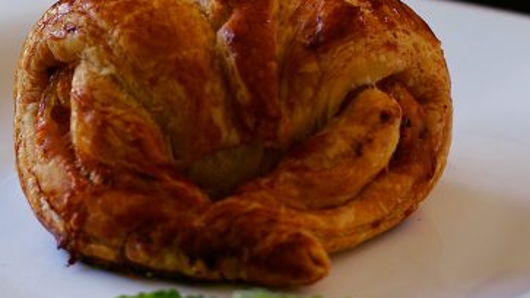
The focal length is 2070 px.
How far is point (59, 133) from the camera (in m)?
0.510
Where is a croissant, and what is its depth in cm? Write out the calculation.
Pixel: (229, 120)
Endpoints: (15, 133), (448, 107)
Apparent size = sqrt((448 - 15)^2 + (133 - 107)^2) = 434 px
Real size: about 10.6 cm
Distance from the camera = focal length * real size / apparent size = 2070 * 10.6 / 434 = 50.6 cm
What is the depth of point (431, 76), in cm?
52.2
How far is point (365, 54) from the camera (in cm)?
51.0
